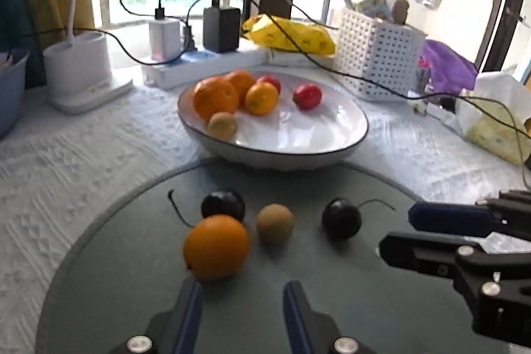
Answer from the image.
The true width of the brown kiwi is 2.3 centimeters.
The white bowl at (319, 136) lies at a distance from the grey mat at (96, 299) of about 23.0 centimeters.
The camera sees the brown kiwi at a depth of 17.5 centimeters.
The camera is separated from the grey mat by 15.2 centimeters.
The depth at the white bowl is 26.5 centimeters.
